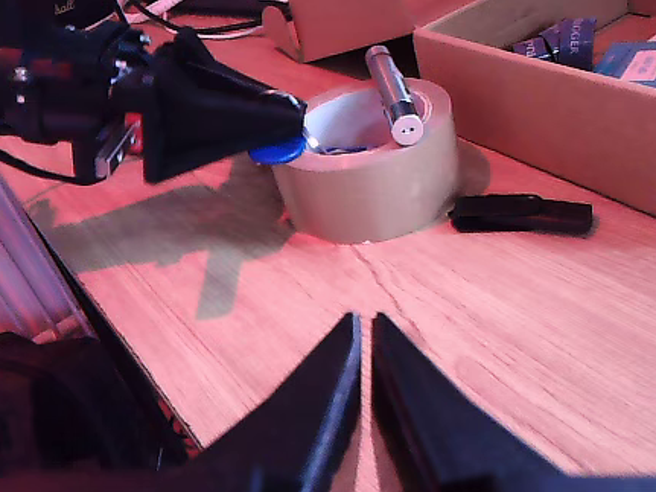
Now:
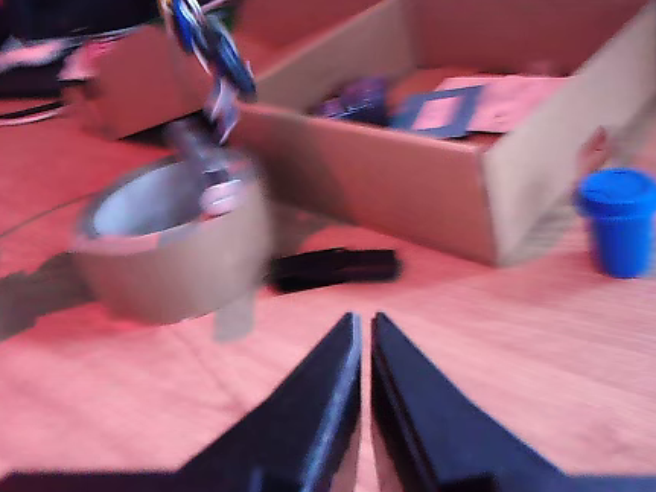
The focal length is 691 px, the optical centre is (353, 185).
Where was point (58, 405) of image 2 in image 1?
[247, 302]
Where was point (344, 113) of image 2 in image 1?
[545, 55]
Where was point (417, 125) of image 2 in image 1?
[627, 76]
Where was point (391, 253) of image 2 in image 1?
[587, 208]
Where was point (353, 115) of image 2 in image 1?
[556, 58]
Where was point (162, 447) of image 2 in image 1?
hidden
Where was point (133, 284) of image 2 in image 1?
[323, 200]
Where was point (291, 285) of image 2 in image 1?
[474, 225]
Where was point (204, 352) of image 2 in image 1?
[384, 276]
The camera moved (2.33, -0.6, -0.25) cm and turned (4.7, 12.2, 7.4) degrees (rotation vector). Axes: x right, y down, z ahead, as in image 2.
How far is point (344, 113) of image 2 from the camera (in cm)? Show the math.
Same point in image 1: (545, 55)
Lens distortion: small
Without the rotation = (545, 55) rotated by (-4.7, -12.2, -7.4) degrees = (378, 103)
Shift in x = 378 - 344 = 34 px
Pixels from centre = 378 - 353 = 25 px
Depth = (focal length × move right - pixels from centre × move ahead) / shift = (691 × 2.33 - 25 × (-0.25)) / 34 = (1610.03 - (-6.25)) / 34 = 1616.28 / 34 = 47.5 cm
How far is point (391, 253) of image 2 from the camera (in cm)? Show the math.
Same point in image 1: (587, 208)
Lens distortion: small
Without the rotation = (587, 208) rotated by (-4.7, -12.2, -7.4) degrees = (437, 243)
Shift in x = 437 - 391 = 46 px
Pixels from centre = 437 - 353 = 84 px
Depth = (focal length × move right - pixels from centre × move ahead) / shift = (691 × 2.33 - 84 × (-0.25)) / 46 = (1610.03 - (-21)) / 46 = 1631.03 / 46 = 35.5 cm
